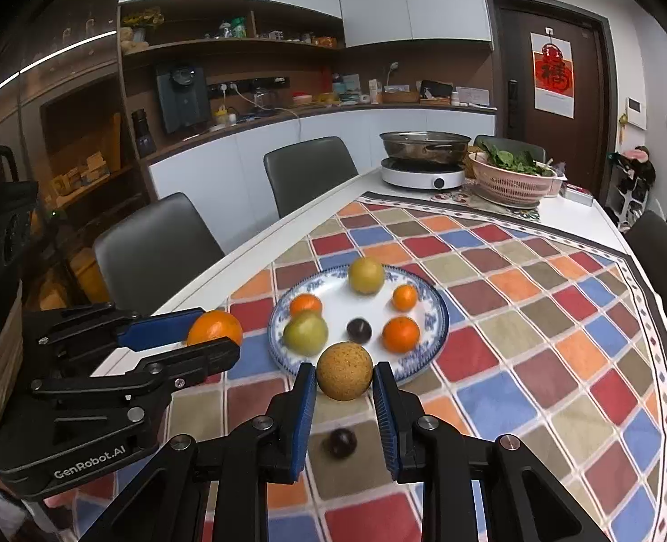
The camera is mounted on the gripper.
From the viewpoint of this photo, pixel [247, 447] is 6.4 cm away.
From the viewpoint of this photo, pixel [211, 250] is 81.5 cm away.
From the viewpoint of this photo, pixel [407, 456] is 6.4 cm away.
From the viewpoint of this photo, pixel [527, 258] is 39.3 cm away.
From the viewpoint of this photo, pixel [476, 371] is 24.4 cm away.
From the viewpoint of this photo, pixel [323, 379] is 11.3 cm away.
